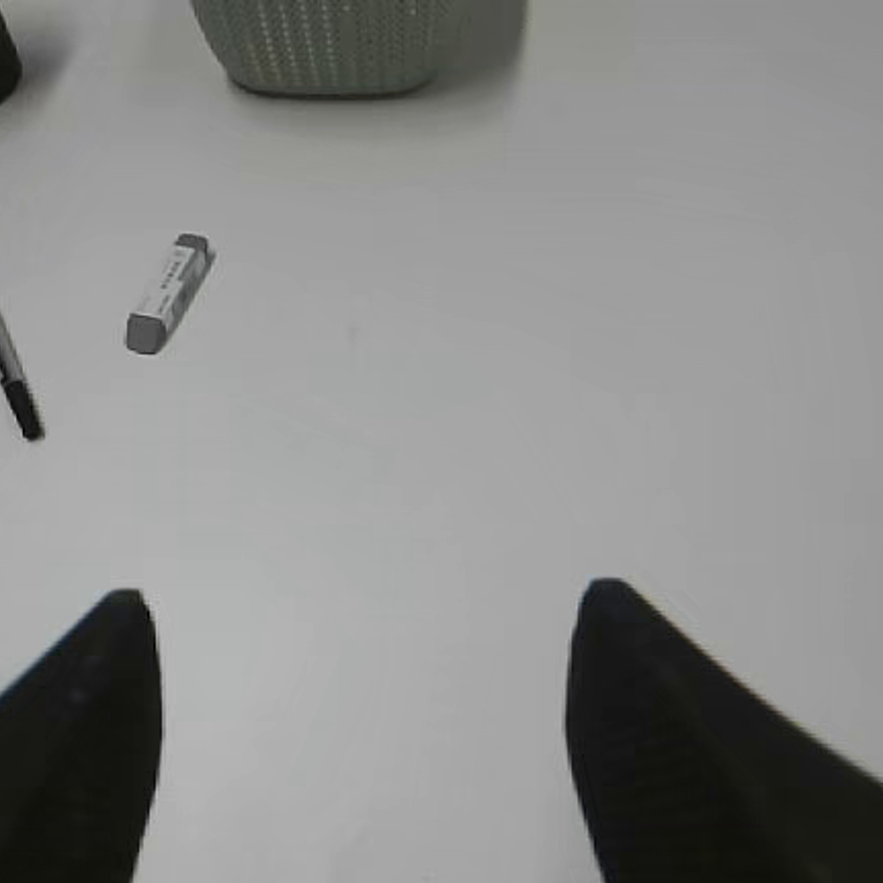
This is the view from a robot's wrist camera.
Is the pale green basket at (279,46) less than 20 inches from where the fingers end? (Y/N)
Y

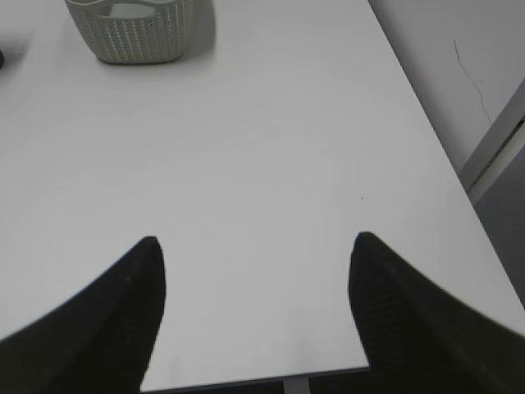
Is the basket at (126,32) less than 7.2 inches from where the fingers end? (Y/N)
N

